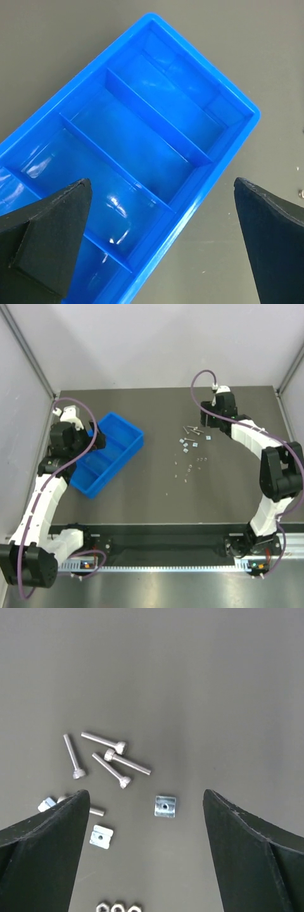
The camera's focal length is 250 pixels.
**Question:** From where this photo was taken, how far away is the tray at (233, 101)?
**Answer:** 13.0 in

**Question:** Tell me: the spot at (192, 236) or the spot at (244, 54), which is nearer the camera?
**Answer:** the spot at (192, 236)

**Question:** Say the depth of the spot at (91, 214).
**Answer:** 13.0 in

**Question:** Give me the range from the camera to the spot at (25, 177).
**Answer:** 12.2 in

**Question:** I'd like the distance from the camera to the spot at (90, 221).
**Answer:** 12.9 in

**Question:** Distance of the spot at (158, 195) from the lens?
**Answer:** 14.0 in

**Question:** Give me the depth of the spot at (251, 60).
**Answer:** 17.2 in

